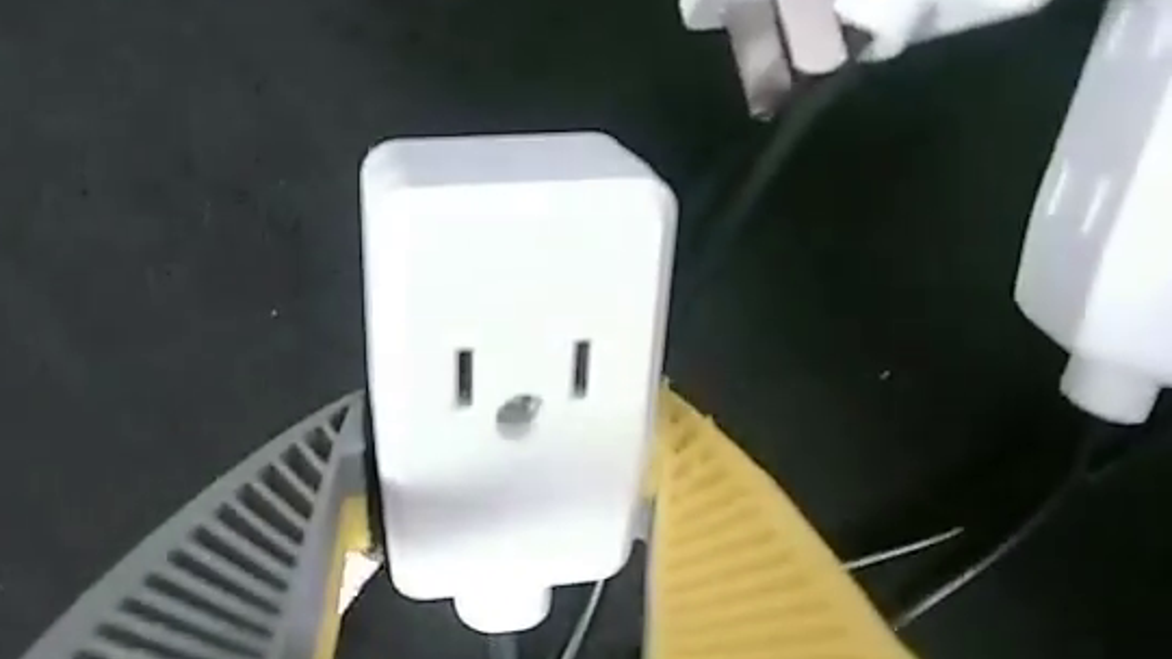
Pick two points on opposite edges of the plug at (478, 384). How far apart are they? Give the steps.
Real size ≈ 3.5 cm
Endpoints: (370, 388), (660, 378)
Size in the image = √((660 - 370)² + (388 - 378)²) = 290 px
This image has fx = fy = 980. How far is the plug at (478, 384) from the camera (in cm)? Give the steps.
Depth = focal length · real size / size in the image = 980 · 3.5 / 290 = 11.8 cm
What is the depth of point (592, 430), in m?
0.119
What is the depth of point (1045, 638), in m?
0.171
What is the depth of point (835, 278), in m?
0.168
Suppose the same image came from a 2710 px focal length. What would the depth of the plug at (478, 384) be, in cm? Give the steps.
Depth = focal length · real size / size in the image = 2710 · 3.5 / 290 = 32.7 cm
